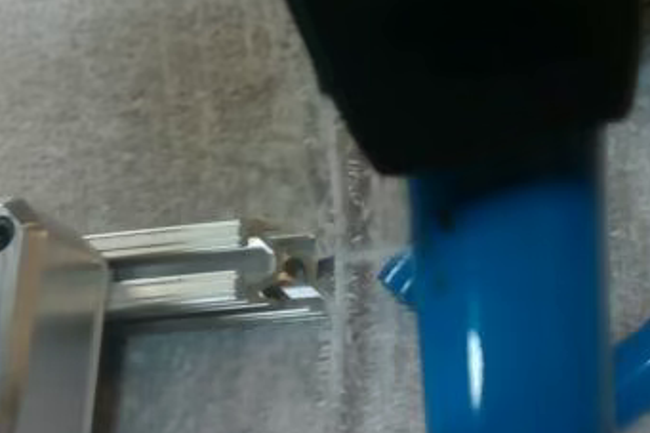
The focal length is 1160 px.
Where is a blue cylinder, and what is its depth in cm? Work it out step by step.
Position in the image: (507, 247)
Edge pixels: (424, 391), (610, 380)
Size in pixels = sqrt((610 - 424)^2 + (391 - 380)^2) = 186 px
True size: about 1.5 cm
Distance = focal length * true size / size in pixels = 1160 * 1.5 / 186 = 9.4 cm
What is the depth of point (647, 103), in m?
0.335
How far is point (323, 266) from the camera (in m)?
0.341
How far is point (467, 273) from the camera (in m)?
0.087
